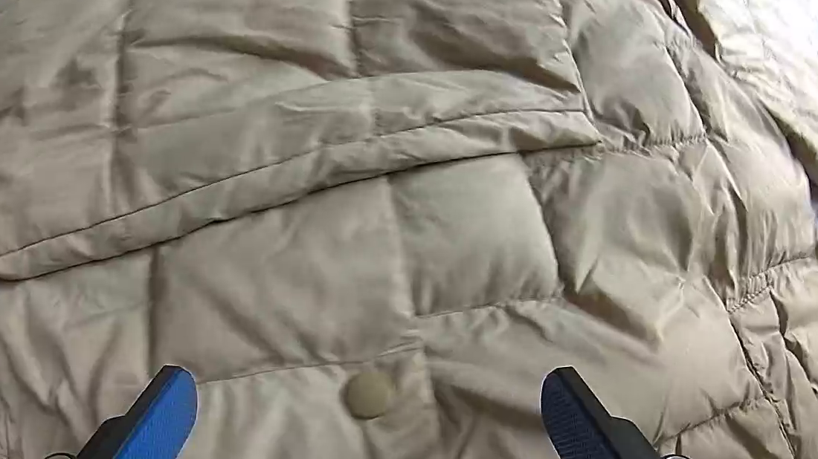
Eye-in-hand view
Prompt: Tell me the distance between the beige quilted puffer jacket at pixel <363, 151> and the snap button at pixel <370, 394>.
Response: ~0.082 m

Prompt: For a two-finger grasp, how wide is the snap button at pixel <370, 394>?
Response: 0.017 m wide.

Prompt: How far away does the beige quilted puffer jacket at pixel <363, 151> sit from the point where this was shot?
Response: That's 0.159 m.

